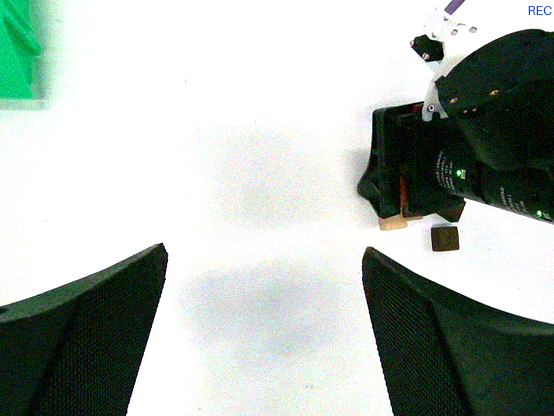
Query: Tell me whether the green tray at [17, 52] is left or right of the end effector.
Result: Easy: left.
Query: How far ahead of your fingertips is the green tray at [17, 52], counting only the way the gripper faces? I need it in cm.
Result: Something like 21 cm.
